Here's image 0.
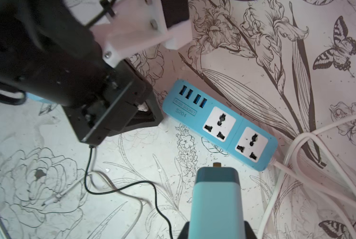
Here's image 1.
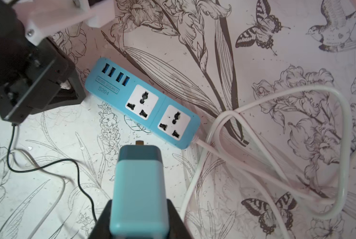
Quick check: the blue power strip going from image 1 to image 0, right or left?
Right
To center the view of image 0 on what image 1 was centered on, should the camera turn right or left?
Right
